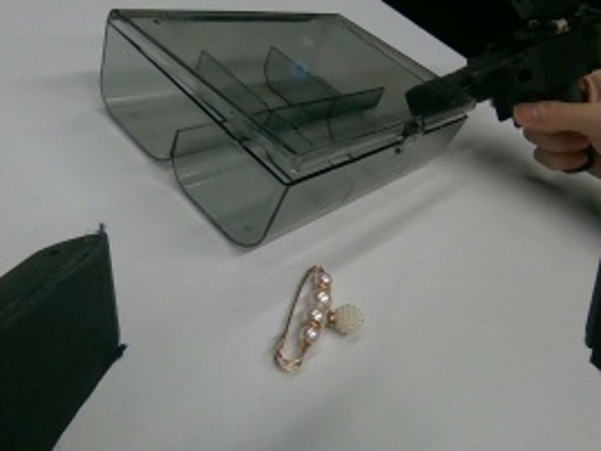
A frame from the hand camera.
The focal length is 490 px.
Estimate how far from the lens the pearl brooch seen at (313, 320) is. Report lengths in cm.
I'd estimate 19.4 centimetres.

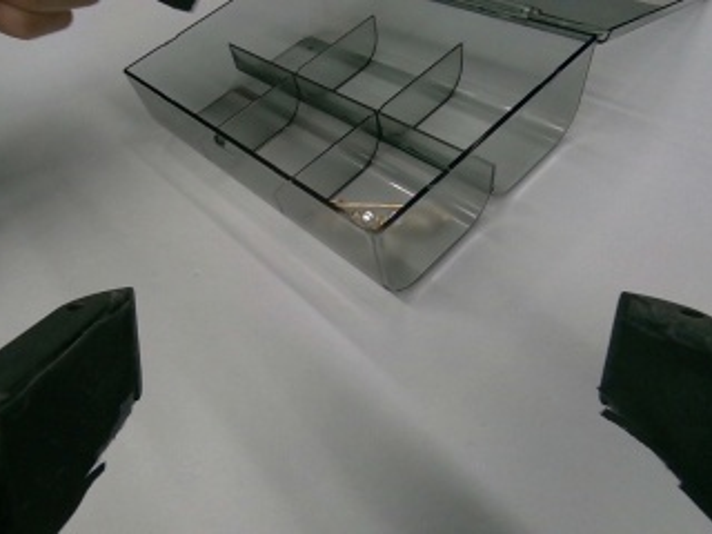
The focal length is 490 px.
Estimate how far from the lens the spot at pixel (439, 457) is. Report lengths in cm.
I'd estimate 15.3 centimetres.

